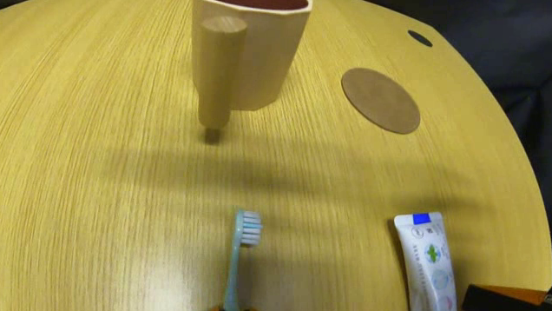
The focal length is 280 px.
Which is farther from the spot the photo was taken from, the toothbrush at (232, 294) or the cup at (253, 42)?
The cup
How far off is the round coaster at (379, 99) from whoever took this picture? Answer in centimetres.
26.0 centimetres
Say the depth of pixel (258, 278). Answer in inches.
5.5 inches
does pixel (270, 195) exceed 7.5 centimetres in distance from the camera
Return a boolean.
True
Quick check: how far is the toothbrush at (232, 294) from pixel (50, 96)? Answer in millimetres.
227 millimetres
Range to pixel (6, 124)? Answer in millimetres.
149 millimetres
